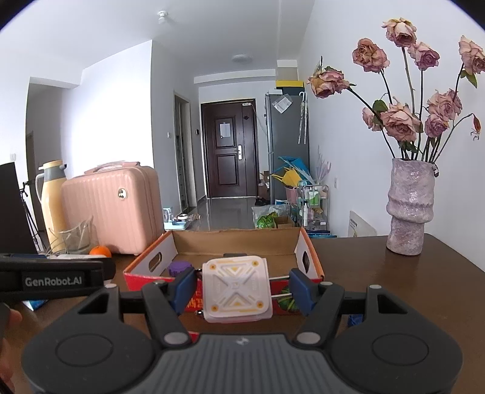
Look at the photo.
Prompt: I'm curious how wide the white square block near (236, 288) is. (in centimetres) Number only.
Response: 3.8

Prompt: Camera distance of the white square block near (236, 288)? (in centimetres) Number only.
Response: 12.2

